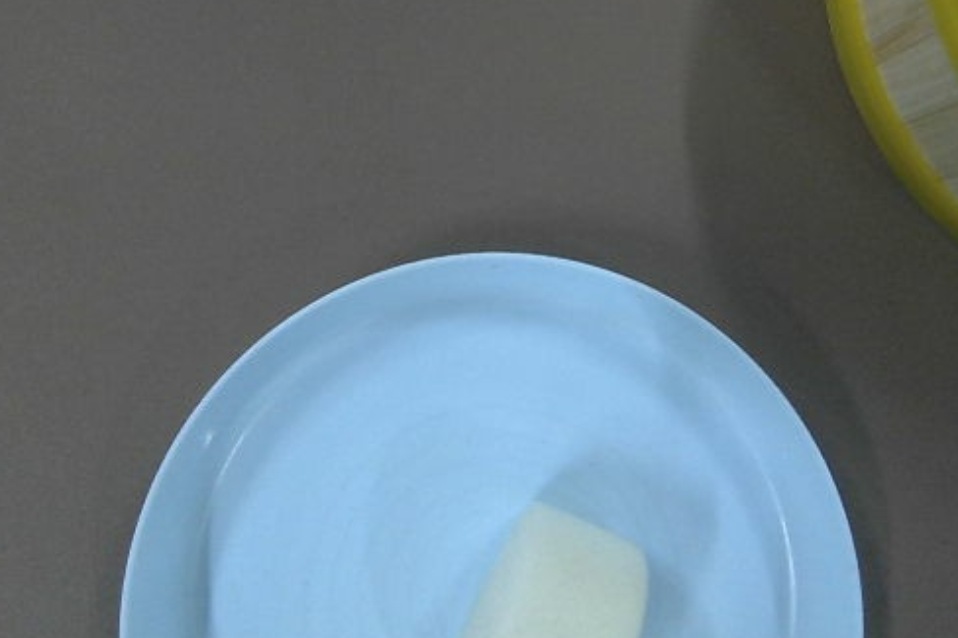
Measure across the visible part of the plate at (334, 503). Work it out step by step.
Physical size ≈ 16.6 cm
Edges: (161, 466), (825, 466)
Size in the image = 825 - 161 = 664 px
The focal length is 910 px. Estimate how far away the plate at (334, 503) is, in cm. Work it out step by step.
Depth = focal length * physical size / size in the image = 910 * 16.6 / 664 = 22.8 cm
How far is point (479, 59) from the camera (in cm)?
26.2
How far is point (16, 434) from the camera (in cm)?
24.8
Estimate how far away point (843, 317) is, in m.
0.257
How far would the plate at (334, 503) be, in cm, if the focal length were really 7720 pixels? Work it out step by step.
Depth = focal length * physical size / size in the image = 7720 * 16.6 / 664 = 193.0 cm
